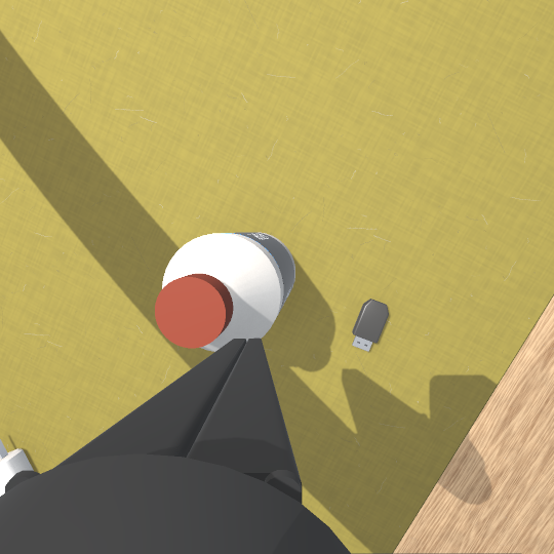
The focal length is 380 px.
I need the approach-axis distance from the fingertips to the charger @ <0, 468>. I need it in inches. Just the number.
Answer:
5
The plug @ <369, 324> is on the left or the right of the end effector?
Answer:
right
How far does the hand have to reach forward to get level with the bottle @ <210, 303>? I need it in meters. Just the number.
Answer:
0.01
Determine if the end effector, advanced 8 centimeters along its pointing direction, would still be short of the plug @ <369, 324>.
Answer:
Yes
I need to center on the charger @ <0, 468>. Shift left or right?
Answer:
left
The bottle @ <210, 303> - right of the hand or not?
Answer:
No
